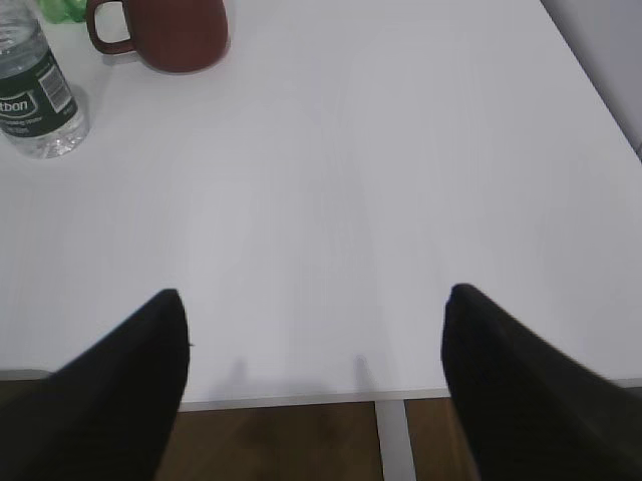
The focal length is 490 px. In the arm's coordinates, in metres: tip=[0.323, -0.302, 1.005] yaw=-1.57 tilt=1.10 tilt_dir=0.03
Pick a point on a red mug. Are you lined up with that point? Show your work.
Red mug: pixel (179, 35)
Where the gripper would land if lowered straight down: (337, 479)
Error right in the image ≈ -0.116 m
Error up in the image ≈ 0.324 m
Image right, in the arm's axes = (cos(yaw), sin(yaw)) = (cos(-1.57), sin(-1.57)) = (0.001, -1.000)
Image up, in the arm's axes = (-sin(yaw), cos(yaw)) = (1.000, 0.001)
Move = error right * image right + error up * image up = -0.116 * (0.001, -1.000) + 0.324 * (1.000, 0.001) = (0.324, 0.116) m
New position = tip + move = (0.323, -0.302) + (0.324, 0.116) = (0.647, -0.186) m
Length of the move = sqrt(0.324^2 + 0.116^2) = 0.344 m
Lined up (within 0.02 m)? 0.344 >= 0.02, so no
